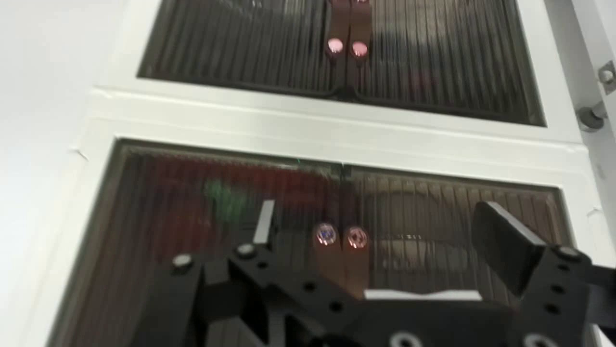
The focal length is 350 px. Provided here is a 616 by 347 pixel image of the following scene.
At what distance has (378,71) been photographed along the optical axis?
1.161 ft

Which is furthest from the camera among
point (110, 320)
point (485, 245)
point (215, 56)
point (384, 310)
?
point (215, 56)

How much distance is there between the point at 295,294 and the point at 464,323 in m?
0.042

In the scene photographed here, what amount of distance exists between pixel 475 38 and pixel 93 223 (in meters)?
0.410

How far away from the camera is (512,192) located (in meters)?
0.317

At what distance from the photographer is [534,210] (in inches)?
12.34

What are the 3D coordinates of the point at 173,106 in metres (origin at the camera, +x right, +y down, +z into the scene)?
(-0.122, -0.061, 0.314)

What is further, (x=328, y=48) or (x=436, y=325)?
(x=328, y=48)

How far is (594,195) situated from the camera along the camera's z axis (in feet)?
1.047

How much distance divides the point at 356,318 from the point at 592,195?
13.47 inches

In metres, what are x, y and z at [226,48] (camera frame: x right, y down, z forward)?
(-0.082, -0.125, 0.348)

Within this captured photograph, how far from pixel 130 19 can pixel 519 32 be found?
41.0 cm

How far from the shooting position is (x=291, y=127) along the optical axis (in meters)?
0.313

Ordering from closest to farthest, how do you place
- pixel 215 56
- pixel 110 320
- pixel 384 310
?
pixel 384 310 → pixel 110 320 → pixel 215 56

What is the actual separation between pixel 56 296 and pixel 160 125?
0.148m

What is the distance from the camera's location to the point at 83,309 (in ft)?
0.813

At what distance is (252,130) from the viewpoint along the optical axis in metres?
0.310

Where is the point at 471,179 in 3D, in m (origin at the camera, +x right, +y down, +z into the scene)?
(0.145, 0.004, 0.317)

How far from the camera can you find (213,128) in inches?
12.14

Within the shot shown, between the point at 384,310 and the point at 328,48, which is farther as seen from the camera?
the point at 328,48

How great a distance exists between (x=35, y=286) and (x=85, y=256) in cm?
3.6

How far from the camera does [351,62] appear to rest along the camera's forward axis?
1.137 feet
